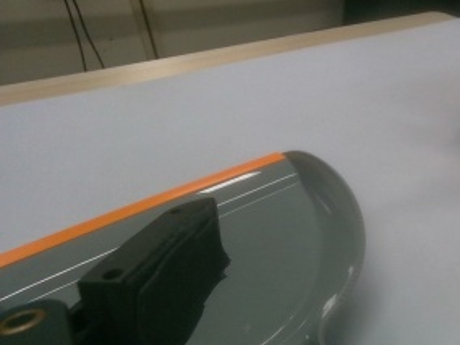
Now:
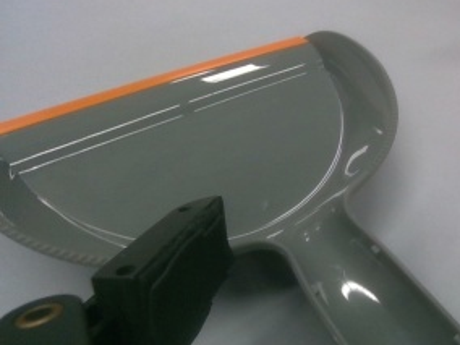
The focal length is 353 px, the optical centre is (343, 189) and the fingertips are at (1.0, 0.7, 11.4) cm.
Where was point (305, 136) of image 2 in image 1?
[285, 255]
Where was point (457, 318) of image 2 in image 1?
out of view
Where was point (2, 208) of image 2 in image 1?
out of view
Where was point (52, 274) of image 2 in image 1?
out of view
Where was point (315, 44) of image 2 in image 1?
[290, 160]
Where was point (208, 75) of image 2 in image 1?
[202, 190]
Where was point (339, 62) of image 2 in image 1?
[312, 178]
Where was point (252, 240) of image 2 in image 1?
out of view
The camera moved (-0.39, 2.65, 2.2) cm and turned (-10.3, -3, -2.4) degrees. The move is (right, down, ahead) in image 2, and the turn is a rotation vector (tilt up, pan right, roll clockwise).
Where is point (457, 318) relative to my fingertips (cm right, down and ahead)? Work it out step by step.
Same point in image 1: out of view, so can't triangulate
Depth by eye ≈ 13.5 cm
Right of the camera = (x - centre x) × depth / focal length = (457 - 343) × 13.5 / 353 = 4.4 cm
Down from the camera = (y - centre y) × depth / focal length = (318 - 189) × 13.5 / 353 = 4.9 cm
Offset = (right, down, depth) - fingertips = (4.4, 4.9, 13.5) - (1.0, 0.7, 11.4) = (3.4, 4.2, 2.1) cm
Would the fingertips close on that exact spot? no
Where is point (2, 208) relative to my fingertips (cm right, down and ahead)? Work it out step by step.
Same point in image 1: out of view, so can't triangulate
Depth by eye ≈ 13.8 cm
Right of the camera ≈ -13.5 cm
Down from the camera ≈ 0.7 cm
Offset = (right, down, depth) - fingertips = (-13.5, 0.7, 13.8) - (1.0, 0.7, 11.4) = (-14.5, 0.0, 2.4) cm
Would the fingertips close on that exact spot? no
